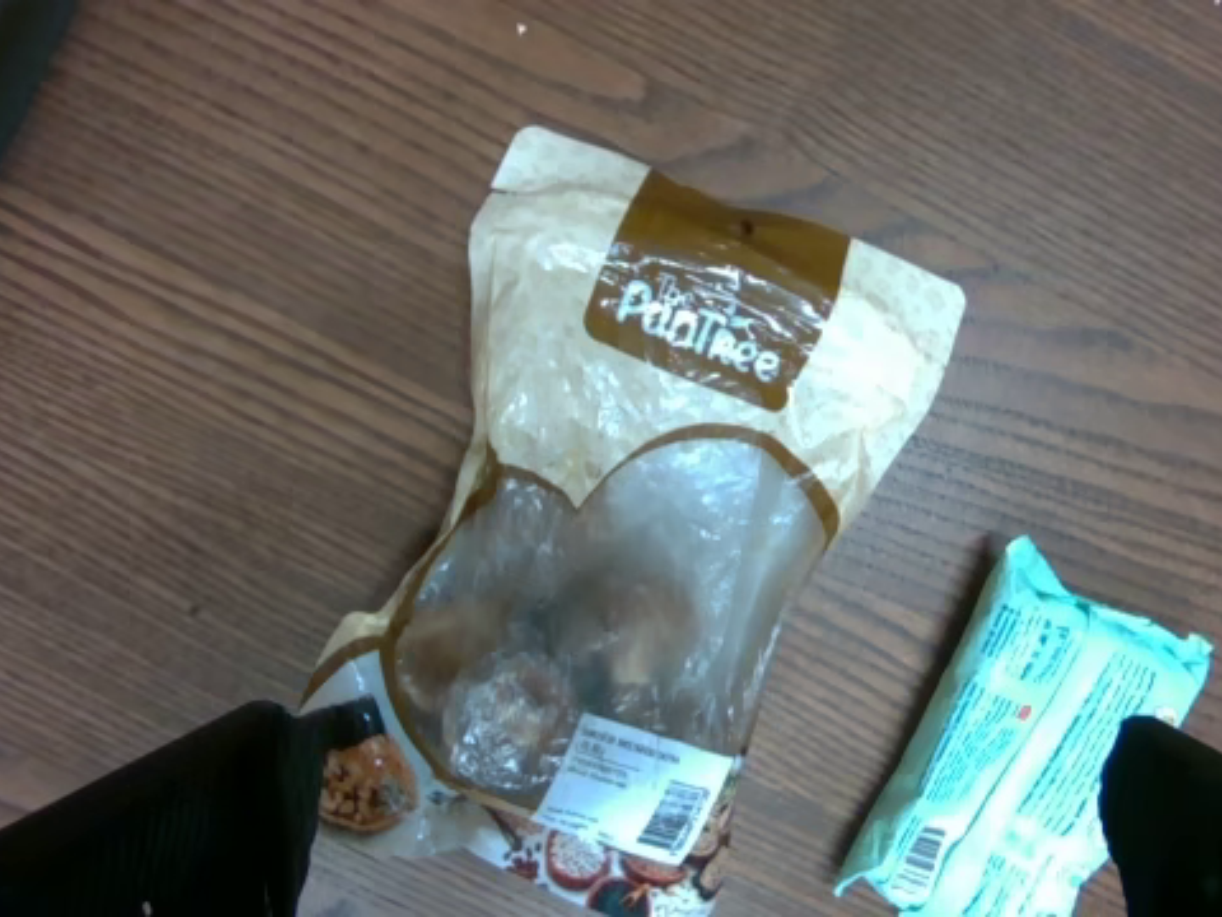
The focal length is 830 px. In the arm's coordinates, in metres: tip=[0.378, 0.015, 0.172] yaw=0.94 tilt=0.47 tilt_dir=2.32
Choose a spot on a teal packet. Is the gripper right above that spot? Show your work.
Teal packet: pixel (981, 844)
Spot straight below the gripper: (652, 578)
Offset right in the image ≈ 0.106 m
Offset up in the image ≈ -0.087 m
Image right, in the arm's axes = (cos(yaw), sin(yaw)) = (cos(0.94), sin(0.94)) = (0.590, 0.808)
Image up, in the arm's axes = (-sin(yaw), cos(yaw)) = (-0.808, 0.590)
Move = offset right × image right + offset up × image up = 0.106 × (0.590, 0.808) + (-0.087) × (-0.808, 0.590) = (0.133, 0.034) m
Target = tip + move = (0.378, 0.015) + (0.133, 0.034) = (0.511, 0.049) m
Distance to move = √(0.133² + 0.034²) = 0.137 m
Lined up (within 0.02 m)? 0.137 ≥ 0.02, so no
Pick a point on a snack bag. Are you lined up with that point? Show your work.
Snack bag: pixel (714, 345)
Spot straight below the gripper: (652, 578)
Offset right in the image ≈ 0.018 m
Offset up in the image ≈ 0.070 m
Image right, in the arm's axes = (cos(yaw), sin(yaw)) = (cos(0.94), sin(0.94)) = (0.590, 0.808)
Image up, in the arm's axes = (-sin(yaw), cos(yaw)) = (-0.808, 0.590)
Move = offset right × image right + offset up × image up = 0.018 × (0.590, 0.808) + 0.070 × (-0.808, 0.590) = (-0.046, 0.056) m
Target = tip + move = (0.378, 0.015) + (-0.046, 0.056) = (0.332, 0.071) m
Distance to move = √((-0.046)² + 0.056²) = 0.072 m
Lined up (within 0.02 m)? 0.072 ≥ 0.02, so no
